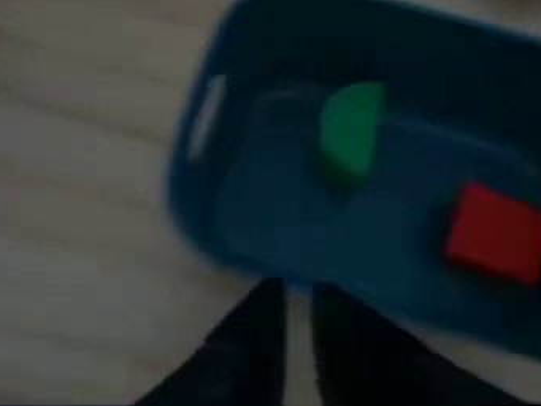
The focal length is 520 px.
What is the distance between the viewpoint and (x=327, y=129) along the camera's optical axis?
7.90 inches

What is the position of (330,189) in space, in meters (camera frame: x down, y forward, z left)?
(-0.006, 0.221, -0.025)

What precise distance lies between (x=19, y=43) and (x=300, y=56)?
0.13 meters

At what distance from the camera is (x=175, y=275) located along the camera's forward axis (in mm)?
215

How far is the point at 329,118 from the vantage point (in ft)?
0.66

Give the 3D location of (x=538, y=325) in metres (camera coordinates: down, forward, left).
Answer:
(0.045, 0.191, -0.099)

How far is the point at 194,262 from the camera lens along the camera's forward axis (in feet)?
0.71

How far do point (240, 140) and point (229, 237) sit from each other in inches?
1.65

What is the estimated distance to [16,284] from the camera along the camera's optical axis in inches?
8.32

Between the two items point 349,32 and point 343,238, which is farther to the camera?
point 343,238

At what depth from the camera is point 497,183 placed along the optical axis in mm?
223

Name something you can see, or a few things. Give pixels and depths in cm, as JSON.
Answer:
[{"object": "teal bin", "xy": [424, 178], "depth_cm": 22.2}, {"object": "red cube", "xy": [498, 232], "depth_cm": 20.4}, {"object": "green half-round block", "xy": [348, 126], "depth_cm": 20.1}]

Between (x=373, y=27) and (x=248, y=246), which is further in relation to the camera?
(x=248, y=246)

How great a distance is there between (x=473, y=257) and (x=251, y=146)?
0.10 metres

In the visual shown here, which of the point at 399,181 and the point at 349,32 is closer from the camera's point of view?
the point at 349,32

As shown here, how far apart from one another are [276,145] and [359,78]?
4.4 cm

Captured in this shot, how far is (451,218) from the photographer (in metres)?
0.22

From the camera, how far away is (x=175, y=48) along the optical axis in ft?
0.78
